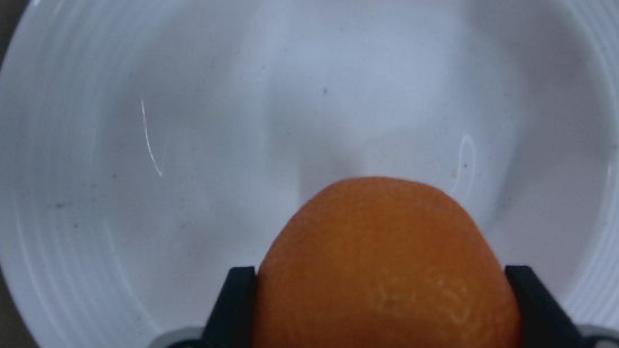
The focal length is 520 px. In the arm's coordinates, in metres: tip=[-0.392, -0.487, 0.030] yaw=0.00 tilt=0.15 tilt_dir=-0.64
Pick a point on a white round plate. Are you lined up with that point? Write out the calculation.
White round plate: at (296, 11)
Going straight down, the gripper lands at: (369, 271)
Offset right in the picture ≈ -0.020 m
Offset up in the picture ≈ 0.084 m
Picture right, in the arm's axes = (cos(yaw), sin(yaw)) = (cos(0.00), sin(0.00)) = (1.000, 0.000)
Picture up, in the arm's axes = (-sin(yaw), cos(yaw)) = (0.000, 1.000)
Move = offset right × picture right + offset up × picture up = -0.020 × (1.000, 0.000) + 0.084 × (0.000, 1.000) = (-0.020, 0.084) m
Goal = tip + move = (-0.392, -0.487) + (-0.020, 0.084) = (-0.412, -0.403) m
Distance to move = √((-0.020)² + 0.084²) = 0.086 m
Lined up (within 0.02 m)? 0.086 ≥ 0.02, so no
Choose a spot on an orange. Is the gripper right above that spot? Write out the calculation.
Orange: at (381, 277)
Going straight down, the gripper lands at: (369, 271)
Offset right in the picture ≈ -0.006 m (measured parallel to the ground, though from here the point appears right of the landing spot)
Offset up in the picture ≈ 0.026 m
Picture right, in the arm's axes = (cos(yaw), sin(yaw)) = (cos(0.00), sin(0.00)) = (1.000, 0.000)
Picture up, in the arm's axes = (-sin(yaw), cos(yaw)) = (0.000, 1.000)
Move = offset right × picture right + offset up × picture up = -0.006 × (1.000, 0.000) + 0.026 × (0.000, 1.000) = (-0.006, 0.026) m
Goal = tip + move = (-0.392, -0.487) + (-0.006, 0.026) = (-0.398, -0.461) m
Distance to move = √((-0.006)² + 0.026²) = 0.027 m
Lined up (within 0.02 m)? 0.027 ≥ 0.02, so no
